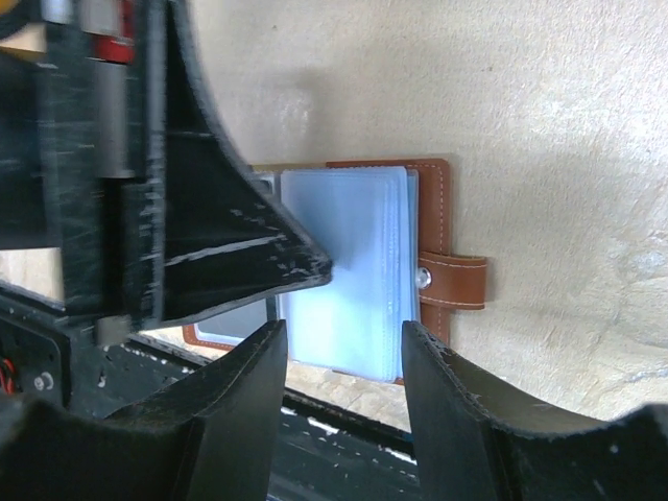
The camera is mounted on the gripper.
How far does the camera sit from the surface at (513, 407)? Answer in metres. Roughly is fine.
about 0.08 m
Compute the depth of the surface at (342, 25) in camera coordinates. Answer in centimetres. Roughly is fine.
about 20 cm
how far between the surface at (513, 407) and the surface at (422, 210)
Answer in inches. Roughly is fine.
about 5 in
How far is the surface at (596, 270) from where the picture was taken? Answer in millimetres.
about 172 mm
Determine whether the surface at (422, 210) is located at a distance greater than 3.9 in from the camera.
yes
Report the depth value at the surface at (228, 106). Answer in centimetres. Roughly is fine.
about 24 cm
